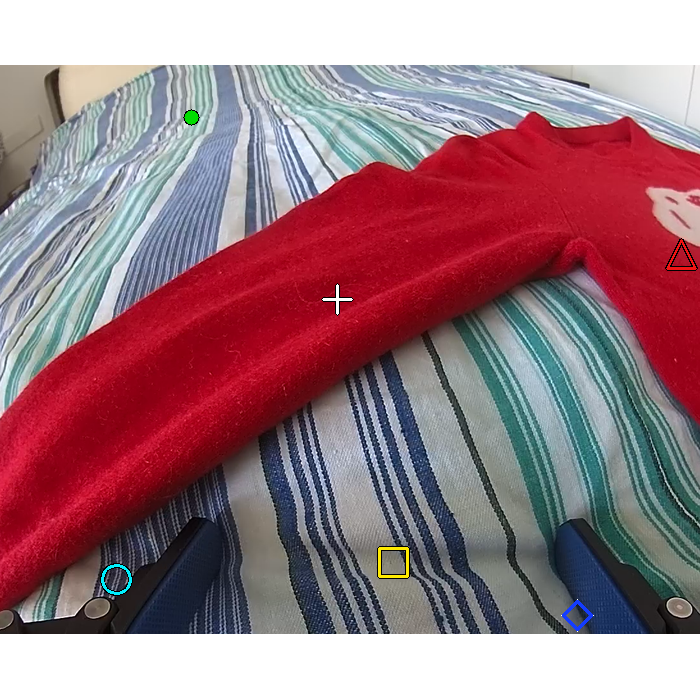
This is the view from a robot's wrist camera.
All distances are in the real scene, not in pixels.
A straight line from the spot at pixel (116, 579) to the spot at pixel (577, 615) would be 0.115 metres long.
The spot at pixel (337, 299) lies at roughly 0.130 metres from the camera.
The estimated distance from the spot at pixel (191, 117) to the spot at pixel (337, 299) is 0.954 metres.
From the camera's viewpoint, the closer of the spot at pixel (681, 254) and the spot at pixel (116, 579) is the spot at pixel (116, 579).
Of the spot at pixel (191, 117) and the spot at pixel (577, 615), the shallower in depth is the spot at pixel (577, 615).
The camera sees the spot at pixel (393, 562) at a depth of 0.077 metres.
